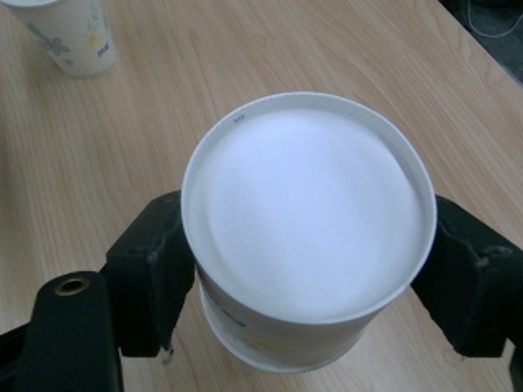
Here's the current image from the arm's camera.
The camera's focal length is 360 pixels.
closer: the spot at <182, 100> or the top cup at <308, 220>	The top cup at <308, 220>
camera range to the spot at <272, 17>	35 cm
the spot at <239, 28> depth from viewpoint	35 cm
